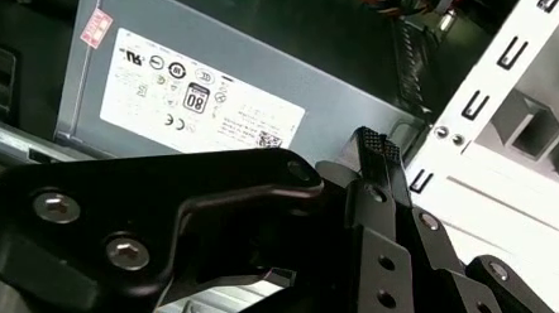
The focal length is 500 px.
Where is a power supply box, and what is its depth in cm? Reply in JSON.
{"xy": [211, 47], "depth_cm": 19.1}
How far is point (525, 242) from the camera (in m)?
0.434
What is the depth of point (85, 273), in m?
0.066
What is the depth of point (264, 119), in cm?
20.7
